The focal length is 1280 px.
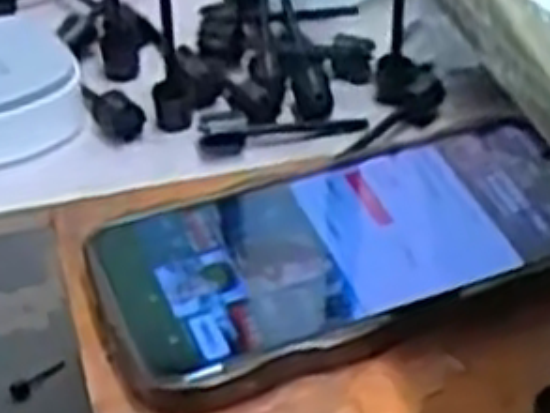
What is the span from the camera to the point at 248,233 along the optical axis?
41.6cm

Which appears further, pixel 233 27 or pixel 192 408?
pixel 233 27

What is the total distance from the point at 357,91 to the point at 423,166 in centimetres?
7.2

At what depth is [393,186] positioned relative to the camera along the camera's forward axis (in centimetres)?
43.9

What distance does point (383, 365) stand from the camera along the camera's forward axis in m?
0.388

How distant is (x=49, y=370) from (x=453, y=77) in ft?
2.950

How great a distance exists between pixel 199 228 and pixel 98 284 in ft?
0.119

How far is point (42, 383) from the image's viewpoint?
1302mm

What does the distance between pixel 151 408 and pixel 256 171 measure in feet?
0.385

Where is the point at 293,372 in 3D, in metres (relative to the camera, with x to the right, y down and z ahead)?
(0.006, 0.050, 0.384)

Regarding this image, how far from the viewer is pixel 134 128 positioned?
1.569ft

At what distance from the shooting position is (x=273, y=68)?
1.601ft

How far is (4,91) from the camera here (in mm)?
453

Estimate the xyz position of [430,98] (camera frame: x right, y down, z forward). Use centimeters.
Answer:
(5.9, -4.1, 48.6)

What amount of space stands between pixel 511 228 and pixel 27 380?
0.951 meters

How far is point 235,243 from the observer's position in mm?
415

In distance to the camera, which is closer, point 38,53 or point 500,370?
point 500,370

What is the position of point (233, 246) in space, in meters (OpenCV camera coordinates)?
(-0.013, 0.013, 0.413)

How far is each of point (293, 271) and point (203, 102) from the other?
0.102 meters

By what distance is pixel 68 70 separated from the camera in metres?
0.467
